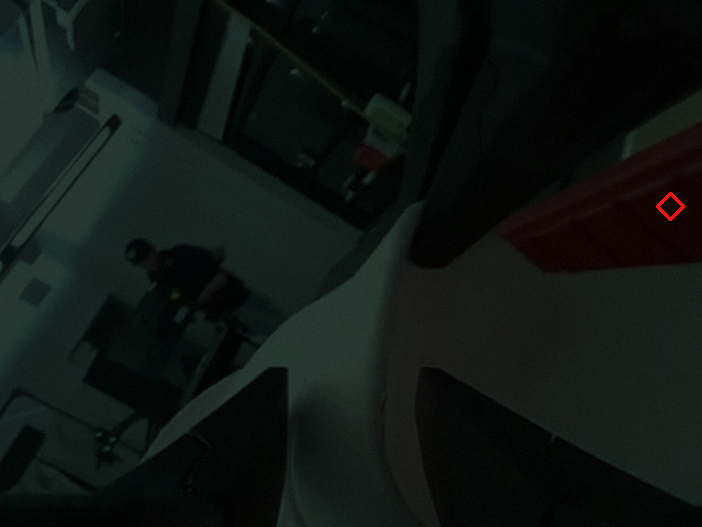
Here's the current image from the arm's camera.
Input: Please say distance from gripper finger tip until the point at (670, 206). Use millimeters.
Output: 276mm
